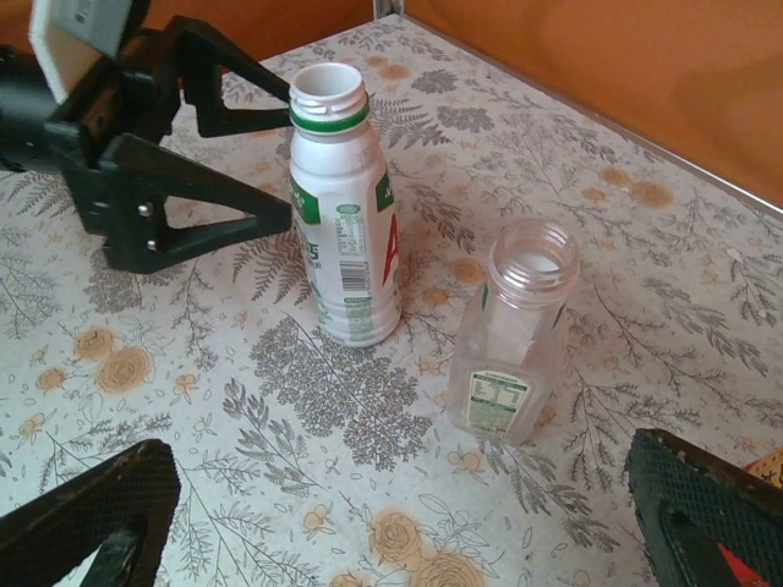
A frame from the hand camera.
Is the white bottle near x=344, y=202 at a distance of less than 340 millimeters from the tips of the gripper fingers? Yes.
